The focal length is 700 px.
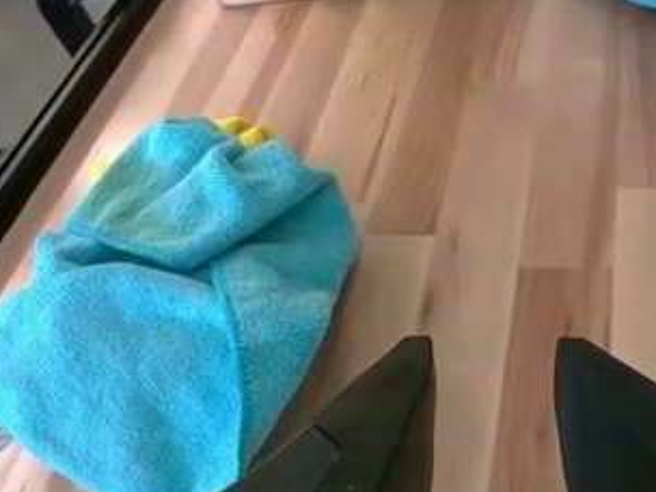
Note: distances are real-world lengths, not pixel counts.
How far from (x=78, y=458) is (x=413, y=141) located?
231 millimetres

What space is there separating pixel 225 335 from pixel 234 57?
0.927 ft

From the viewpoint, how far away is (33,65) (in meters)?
2.478

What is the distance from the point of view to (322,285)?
1.048 ft

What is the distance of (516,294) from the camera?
12.27 inches

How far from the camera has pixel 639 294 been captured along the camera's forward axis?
0.950 feet

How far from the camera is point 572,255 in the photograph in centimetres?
31.5

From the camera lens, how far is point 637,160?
13.22 inches

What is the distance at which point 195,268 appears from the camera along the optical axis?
0.319 metres

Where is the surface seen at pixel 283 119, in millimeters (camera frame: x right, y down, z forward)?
(-26, -79, 450)

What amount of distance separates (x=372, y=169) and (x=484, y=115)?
7.1 cm

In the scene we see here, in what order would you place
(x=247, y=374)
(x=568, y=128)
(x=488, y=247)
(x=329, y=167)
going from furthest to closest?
(x=329, y=167), (x=568, y=128), (x=488, y=247), (x=247, y=374)

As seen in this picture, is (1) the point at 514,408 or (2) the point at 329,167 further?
(2) the point at 329,167

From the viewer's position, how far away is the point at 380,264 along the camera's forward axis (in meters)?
0.350

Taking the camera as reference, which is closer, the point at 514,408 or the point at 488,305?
the point at 514,408

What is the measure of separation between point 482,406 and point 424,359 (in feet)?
0.668

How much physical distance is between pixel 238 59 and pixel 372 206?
193mm

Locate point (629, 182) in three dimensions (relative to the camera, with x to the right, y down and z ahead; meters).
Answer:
(0.150, -0.032, 0.330)

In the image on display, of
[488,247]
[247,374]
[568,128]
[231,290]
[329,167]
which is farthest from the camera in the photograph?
[329,167]

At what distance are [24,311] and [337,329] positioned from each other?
133mm

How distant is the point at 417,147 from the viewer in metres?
0.394

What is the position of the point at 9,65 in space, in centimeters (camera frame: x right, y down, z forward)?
(-105.1, -60.5, 253.7)

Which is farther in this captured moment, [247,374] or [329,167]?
[329,167]
